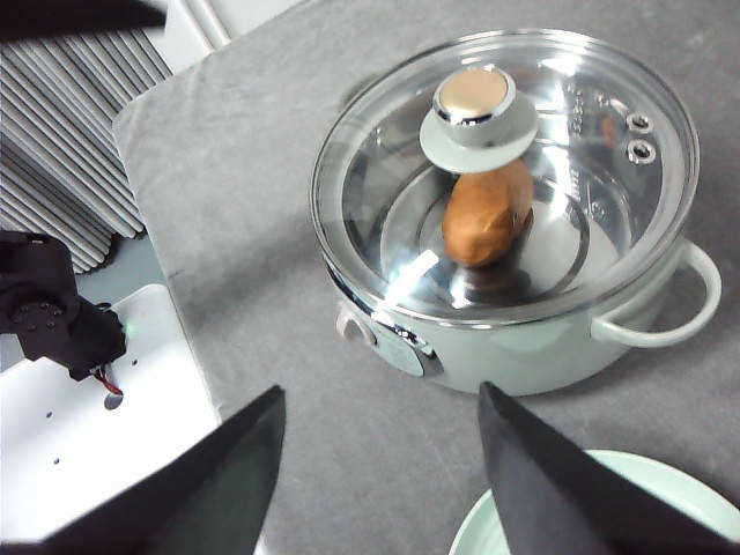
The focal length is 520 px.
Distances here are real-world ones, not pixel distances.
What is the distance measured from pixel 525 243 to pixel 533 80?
0.121m

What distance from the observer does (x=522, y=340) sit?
0.960ft

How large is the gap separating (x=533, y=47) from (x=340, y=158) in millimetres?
158

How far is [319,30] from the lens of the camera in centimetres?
69.4

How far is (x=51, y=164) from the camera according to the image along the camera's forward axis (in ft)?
4.522

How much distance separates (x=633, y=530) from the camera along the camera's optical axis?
0.069 m

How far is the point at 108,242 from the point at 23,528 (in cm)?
133.9

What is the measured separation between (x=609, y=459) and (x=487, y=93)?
23.9 cm

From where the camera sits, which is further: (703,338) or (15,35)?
(703,338)

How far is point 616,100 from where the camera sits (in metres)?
0.347

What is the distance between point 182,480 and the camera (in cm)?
8.2

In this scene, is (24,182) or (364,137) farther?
(24,182)

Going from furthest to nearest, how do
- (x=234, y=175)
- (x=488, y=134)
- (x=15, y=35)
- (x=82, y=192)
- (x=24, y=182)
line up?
(x=82, y=192)
(x=24, y=182)
(x=234, y=175)
(x=488, y=134)
(x=15, y=35)

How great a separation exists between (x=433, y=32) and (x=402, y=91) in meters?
0.279

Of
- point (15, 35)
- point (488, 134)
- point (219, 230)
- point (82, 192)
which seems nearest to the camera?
point (15, 35)

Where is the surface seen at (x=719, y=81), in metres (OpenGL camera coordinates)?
(0.317, 0.182, -0.489)

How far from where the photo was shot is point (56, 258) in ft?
1.435

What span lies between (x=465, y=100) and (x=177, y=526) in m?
0.268

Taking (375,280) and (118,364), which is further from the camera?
(118,364)

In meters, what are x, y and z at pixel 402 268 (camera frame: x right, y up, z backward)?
(0.019, 0.006, -0.427)

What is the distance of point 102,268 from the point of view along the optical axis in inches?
65.83

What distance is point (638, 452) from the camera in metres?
0.355

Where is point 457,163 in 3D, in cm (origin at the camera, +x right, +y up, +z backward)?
(4.5, 6.6, -30.7)
